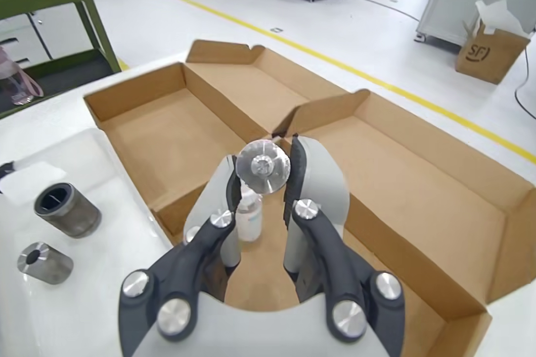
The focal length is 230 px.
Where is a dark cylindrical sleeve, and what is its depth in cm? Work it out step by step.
Pixel: (68, 210)
Edge pixels: (42, 191), (96, 228)
Apparent size = √((96 − 42)² + (228 − 191)²) = 65 px
Real size ≈ 8.3 cm
Depth = focal length × real size ÷ apparent size = 230 × 8.3 ÷ 65 = 29.4 cm
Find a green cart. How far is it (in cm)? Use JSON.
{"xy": [33, 1], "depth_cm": 58.9}
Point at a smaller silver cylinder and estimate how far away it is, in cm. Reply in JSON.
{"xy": [45, 262], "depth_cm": 25.9}
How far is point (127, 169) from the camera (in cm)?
40.2
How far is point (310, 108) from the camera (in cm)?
37.6
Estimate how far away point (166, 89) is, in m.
0.539
